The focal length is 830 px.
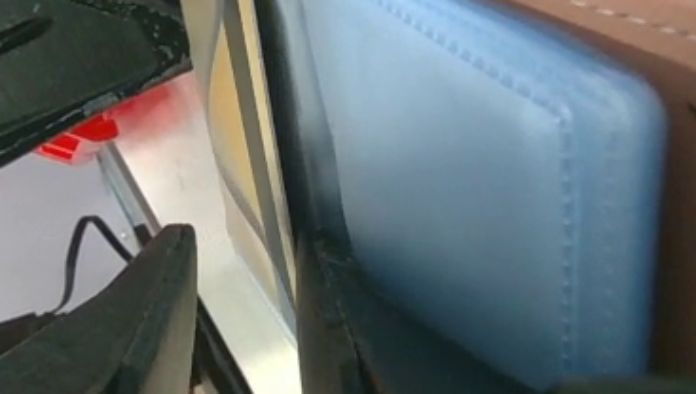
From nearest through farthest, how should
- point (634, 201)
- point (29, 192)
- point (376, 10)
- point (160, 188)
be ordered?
1. point (634, 201)
2. point (376, 10)
3. point (160, 188)
4. point (29, 192)

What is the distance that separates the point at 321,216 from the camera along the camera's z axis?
0.447 ft

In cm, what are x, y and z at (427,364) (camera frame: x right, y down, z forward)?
(0.8, 1.7, 8.6)

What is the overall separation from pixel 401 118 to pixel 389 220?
1.8 cm

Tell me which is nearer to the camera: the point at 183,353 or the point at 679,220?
the point at 679,220

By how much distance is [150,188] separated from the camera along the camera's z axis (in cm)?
46.6

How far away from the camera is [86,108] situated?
18.2cm

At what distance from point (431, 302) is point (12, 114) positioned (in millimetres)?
121

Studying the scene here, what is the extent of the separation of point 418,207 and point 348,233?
0.030 m

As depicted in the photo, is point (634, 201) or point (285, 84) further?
point (285, 84)

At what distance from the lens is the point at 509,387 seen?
84 mm

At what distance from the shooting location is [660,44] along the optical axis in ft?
0.212

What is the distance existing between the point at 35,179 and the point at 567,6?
29.85 inches

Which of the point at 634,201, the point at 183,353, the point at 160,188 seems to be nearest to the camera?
the point at 634,201

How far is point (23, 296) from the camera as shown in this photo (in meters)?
0.807

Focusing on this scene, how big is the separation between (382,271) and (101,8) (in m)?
0.095

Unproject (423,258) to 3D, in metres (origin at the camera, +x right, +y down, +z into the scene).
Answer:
(0.009, 0.007, 0.102)

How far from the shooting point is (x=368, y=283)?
0.390ft

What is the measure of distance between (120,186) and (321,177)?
0.633 m

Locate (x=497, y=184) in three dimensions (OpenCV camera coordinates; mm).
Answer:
(14, -1, 80)

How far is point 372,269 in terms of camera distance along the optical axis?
0.400 ft

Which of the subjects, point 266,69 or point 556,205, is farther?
point 266,69

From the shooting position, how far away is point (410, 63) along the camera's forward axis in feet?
0.296
